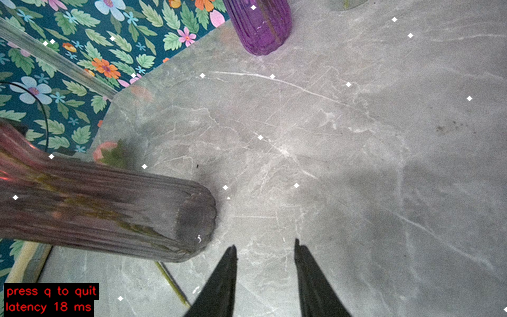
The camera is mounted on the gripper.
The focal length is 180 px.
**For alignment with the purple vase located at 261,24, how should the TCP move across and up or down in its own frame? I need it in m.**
About 0.003 meters left and 0.135 meters up.

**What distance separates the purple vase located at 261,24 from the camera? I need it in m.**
Estimated at 0.316 meters.

